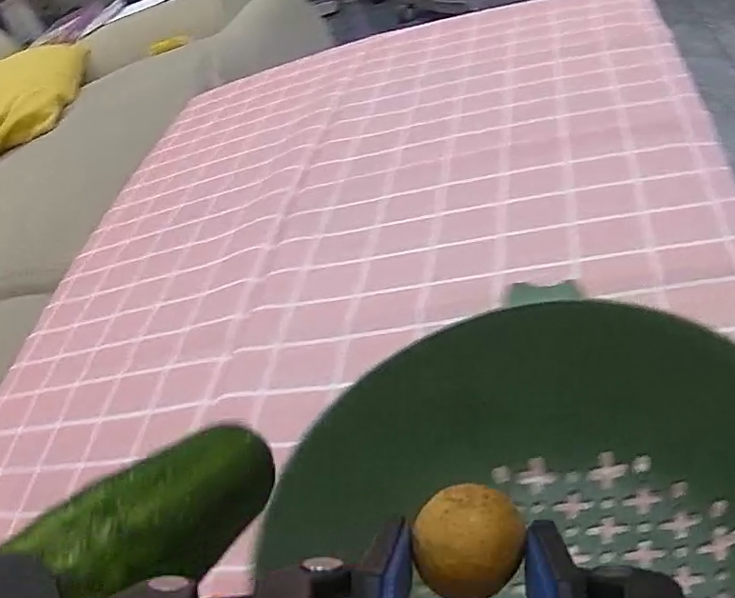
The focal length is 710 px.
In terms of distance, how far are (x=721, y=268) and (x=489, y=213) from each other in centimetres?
16.8

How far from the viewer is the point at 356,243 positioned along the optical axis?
0.51 metres

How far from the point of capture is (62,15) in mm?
1700

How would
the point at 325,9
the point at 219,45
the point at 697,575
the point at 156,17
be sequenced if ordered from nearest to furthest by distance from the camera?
the point at 697,575 → the point at 219,45 → the point at 156,17 → the point at 325,9

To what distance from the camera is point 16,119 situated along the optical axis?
109.0cm

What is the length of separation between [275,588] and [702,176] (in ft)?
1.42

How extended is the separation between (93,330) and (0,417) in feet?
0.36

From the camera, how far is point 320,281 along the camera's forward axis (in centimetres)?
48.8

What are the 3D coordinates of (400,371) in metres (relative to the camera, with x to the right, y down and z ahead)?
(0.013, 0.029, 0.287)

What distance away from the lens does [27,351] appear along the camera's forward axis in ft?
1.94

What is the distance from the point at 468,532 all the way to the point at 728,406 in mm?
159

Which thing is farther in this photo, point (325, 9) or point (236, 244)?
point (325, 9)

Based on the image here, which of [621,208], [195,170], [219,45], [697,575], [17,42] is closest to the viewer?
[697,575]

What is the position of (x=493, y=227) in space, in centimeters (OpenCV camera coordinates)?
(8.3, -4.8, 46.7)

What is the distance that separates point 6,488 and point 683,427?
446mm

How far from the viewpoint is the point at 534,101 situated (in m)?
0.59

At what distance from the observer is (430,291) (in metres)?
0.44

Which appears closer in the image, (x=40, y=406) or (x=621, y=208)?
(x=621, y=208)

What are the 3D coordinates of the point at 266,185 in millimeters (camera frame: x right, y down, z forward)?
(-92, -102, 632)

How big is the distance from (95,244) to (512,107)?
1.420 ft

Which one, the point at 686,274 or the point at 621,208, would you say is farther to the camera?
the point at 621,208

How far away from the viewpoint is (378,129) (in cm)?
64.7

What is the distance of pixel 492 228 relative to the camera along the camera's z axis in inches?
18.43
